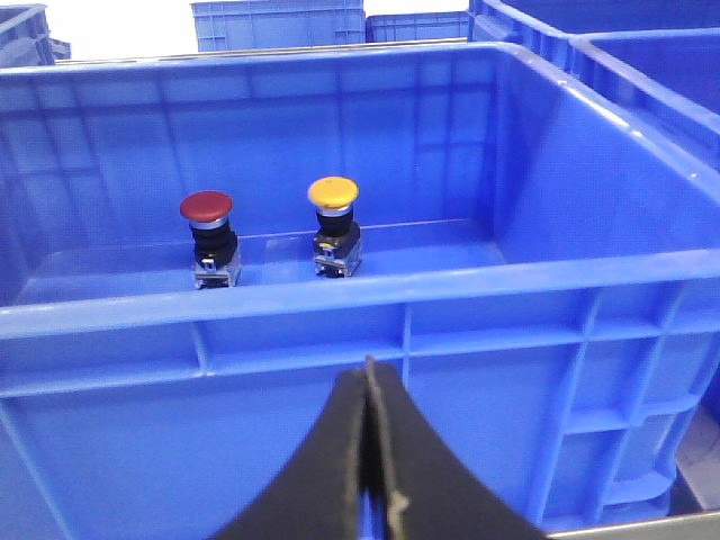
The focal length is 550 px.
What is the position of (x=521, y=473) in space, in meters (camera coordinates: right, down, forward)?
(0.072, 0.094, 0.244)

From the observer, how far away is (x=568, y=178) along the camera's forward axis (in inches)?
13.84

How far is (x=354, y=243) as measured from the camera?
0.45m

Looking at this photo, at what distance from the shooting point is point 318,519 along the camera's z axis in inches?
2.56

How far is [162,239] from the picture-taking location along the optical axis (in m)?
0.50

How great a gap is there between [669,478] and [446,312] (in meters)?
0.16

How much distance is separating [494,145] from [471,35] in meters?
0.29

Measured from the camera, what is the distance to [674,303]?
190 millimetres

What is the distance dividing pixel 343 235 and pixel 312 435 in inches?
14.04

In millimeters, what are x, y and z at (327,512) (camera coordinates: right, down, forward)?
(-3, 30, 66)

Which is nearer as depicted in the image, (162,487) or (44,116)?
(162,487)

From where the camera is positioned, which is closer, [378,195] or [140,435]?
[140,435]

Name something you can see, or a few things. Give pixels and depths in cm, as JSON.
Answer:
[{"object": "red button", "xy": [208, 231], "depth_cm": 41.8}]

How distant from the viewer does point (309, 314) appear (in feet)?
0.59

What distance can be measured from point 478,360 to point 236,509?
0.404ft

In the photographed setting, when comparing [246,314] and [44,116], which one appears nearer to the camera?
[246,314]

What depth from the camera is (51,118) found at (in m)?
0.44

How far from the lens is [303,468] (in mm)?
77
